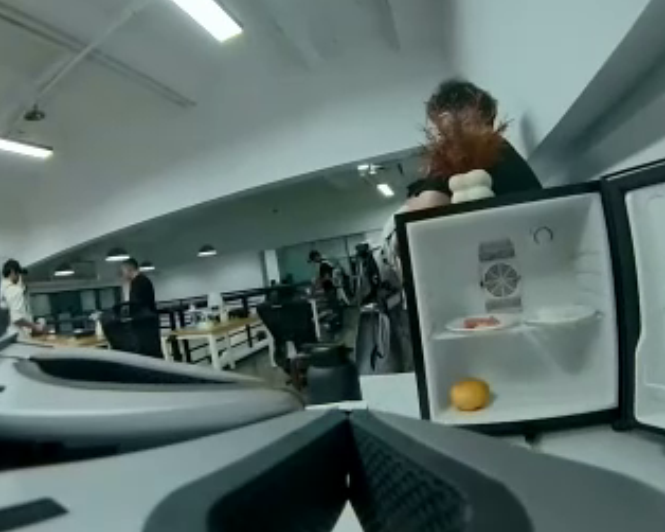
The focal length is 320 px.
**Distance of the plate at (477, 325) from the lens?**
0.65 meters or so.

**Work out how far the surface at (378, 153) is from the camera's viewpoint.**
Looks like 2.86 meters.

**Is the surface at (570, 361) further back in the scene than the surface at (435, 66)? Write 1 for yes and 0 for no.**
0

**Could you figure out which of the surface at (600, 143) and the surface at (490, 79) is farther away?**
The surface at (490, 79) is further.

